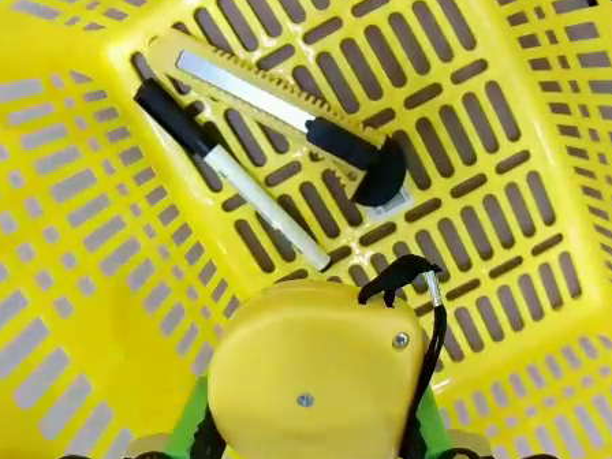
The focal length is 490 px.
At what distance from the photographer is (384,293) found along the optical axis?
119mm

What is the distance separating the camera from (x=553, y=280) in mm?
268

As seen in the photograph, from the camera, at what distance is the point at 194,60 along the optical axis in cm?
23.4

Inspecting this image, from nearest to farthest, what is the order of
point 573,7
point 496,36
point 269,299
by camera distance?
point 269,299
point 573,7
point 496,36

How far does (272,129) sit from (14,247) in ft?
0.48

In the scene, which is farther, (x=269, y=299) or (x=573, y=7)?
(x=573, y=7)

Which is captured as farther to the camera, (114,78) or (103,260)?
(114,78)

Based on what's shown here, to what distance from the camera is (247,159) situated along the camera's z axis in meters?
0.26

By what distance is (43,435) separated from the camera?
0.401ft

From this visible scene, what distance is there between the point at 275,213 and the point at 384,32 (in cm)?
10.8

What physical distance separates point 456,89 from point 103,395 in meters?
0.21

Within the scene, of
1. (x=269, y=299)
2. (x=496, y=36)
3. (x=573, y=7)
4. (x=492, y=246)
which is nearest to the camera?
(x=269, y=299)

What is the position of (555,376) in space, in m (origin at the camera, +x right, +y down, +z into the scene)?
(0.142, 0.083, 0.249)

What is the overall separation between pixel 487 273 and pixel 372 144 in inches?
4.00

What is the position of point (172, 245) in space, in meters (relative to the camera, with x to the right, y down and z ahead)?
(-0.064, 0.007, 0.231)

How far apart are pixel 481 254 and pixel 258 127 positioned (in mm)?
140

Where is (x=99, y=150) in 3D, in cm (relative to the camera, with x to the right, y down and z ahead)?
(-9.3, -3.6, 20.9)

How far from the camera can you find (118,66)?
0.24 meters

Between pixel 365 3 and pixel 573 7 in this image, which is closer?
pixel 573 7

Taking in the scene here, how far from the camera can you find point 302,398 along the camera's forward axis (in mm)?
116

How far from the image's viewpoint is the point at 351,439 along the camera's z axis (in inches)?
4.59

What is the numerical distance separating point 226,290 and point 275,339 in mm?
152

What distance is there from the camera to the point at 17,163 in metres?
0.16
